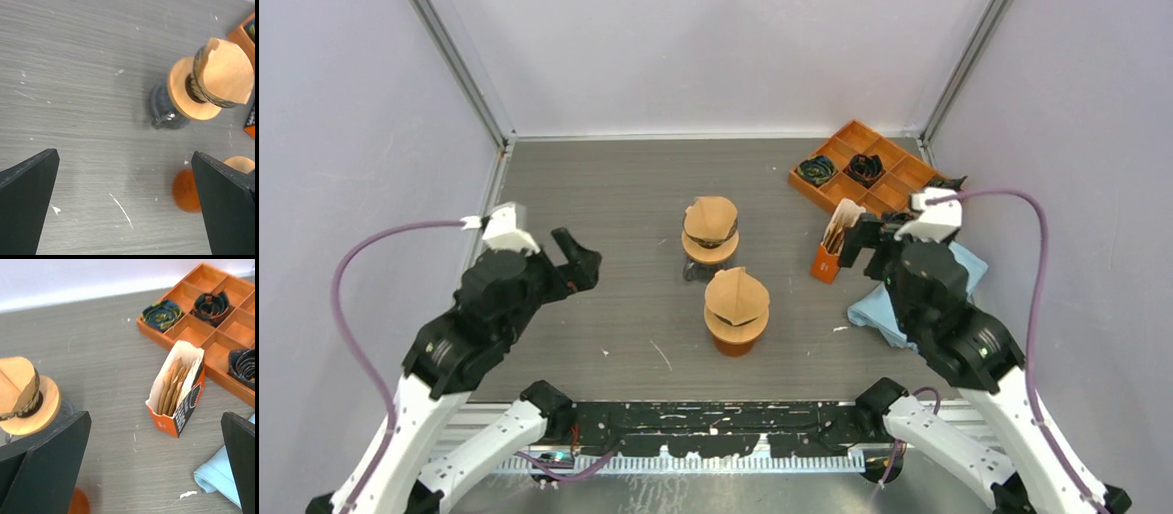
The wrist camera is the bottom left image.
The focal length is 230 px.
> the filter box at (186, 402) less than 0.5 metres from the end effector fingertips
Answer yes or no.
Yes
